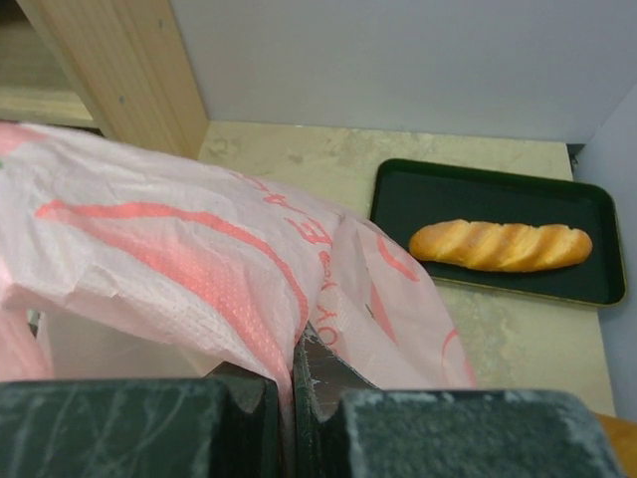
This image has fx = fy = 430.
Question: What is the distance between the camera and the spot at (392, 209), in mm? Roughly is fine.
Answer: 613 millimetres.

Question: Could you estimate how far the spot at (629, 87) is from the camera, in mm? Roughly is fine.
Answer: 578 millimetres.

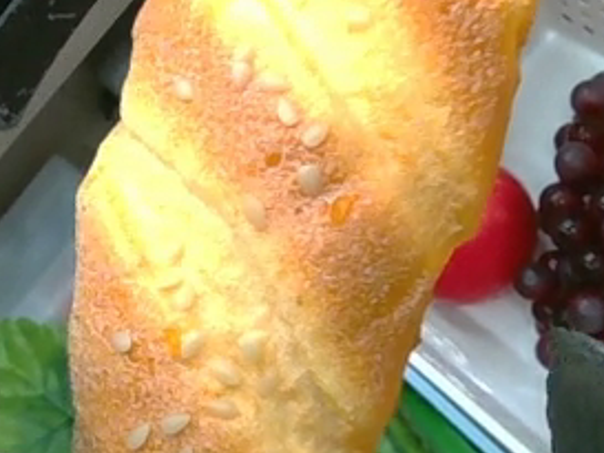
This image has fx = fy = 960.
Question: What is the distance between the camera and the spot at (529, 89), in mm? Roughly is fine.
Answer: 562 millimetres.

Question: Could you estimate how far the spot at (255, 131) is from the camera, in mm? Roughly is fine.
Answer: 136 millimetres.

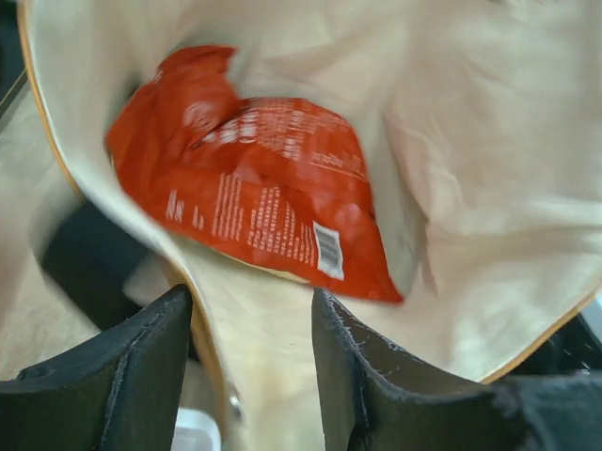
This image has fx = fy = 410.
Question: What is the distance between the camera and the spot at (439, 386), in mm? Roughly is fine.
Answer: 66 millimetres.

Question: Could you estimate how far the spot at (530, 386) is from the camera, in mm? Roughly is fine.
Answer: 34 millimetres.

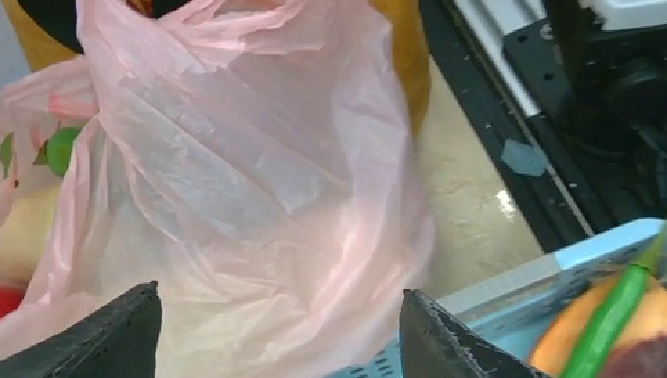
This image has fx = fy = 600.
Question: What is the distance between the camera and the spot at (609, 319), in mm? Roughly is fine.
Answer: 305 millimetres.

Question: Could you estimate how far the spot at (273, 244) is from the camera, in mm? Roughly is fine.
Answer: 259 millimetres.

